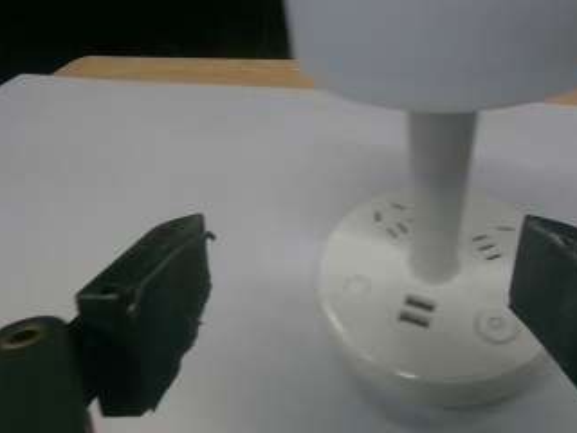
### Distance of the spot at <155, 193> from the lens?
Approximately 12.8 in.

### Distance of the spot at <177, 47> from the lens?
Approximately 58.0 in.

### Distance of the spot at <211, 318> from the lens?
Approximately 9.1 in.

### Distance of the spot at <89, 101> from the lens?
Approximately 18.8 in.

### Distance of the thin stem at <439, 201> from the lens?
Approximately 5.7 in.

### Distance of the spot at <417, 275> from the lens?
Approximately 7.1 in.

